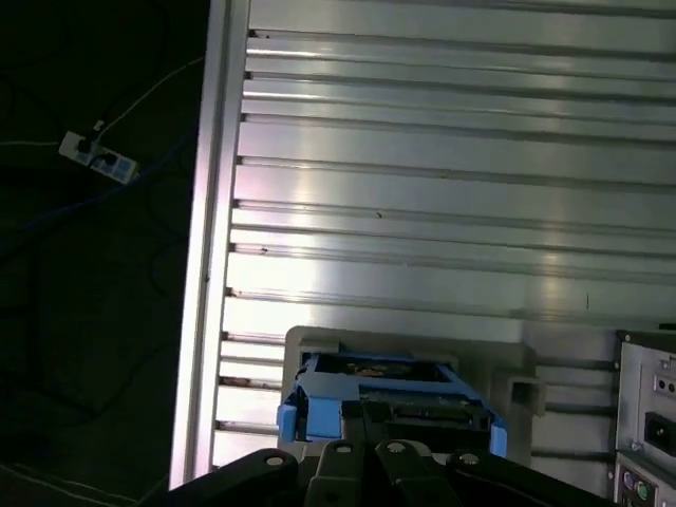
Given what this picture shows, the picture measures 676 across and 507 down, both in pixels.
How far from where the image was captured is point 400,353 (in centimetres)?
36.5

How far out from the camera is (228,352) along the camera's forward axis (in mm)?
375

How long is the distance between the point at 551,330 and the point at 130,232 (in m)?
1.166

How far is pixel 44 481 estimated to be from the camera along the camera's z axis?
3.951ft

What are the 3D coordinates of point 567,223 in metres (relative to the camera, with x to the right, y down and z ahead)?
(0.205, -0.032, 0.369)

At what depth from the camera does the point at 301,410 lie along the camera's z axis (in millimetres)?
220

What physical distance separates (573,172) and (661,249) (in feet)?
0.337

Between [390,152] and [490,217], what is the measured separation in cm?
10.7

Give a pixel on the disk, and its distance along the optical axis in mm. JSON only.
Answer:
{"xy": [386, 386], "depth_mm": 249}

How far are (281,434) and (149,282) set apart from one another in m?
1.125

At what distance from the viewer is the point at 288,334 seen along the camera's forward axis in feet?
1.206

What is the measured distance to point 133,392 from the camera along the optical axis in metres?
1.202

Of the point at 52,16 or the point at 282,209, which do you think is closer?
the point at 282,209

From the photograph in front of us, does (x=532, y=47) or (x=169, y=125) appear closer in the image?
(x=532, y=47)

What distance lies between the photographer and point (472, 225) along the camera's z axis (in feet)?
1.219

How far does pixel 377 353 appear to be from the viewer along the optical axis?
0.359 metres

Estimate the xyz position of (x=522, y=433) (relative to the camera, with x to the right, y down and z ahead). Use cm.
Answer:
(16.1, 15.1, 35.9)

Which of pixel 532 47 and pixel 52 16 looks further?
pixel 52 16
